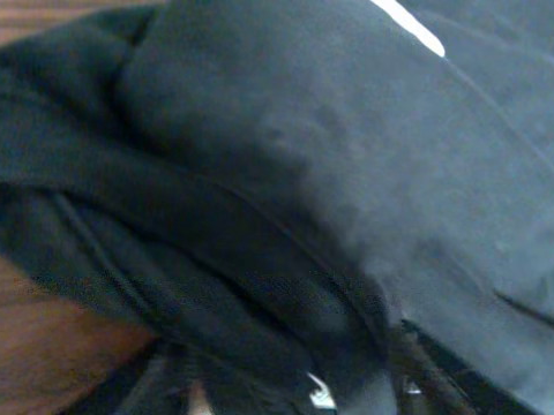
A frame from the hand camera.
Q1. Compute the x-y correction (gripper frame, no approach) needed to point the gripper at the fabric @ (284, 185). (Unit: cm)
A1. left: 0.2; up: 2.8

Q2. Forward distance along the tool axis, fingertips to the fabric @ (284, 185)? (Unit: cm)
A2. 3.6

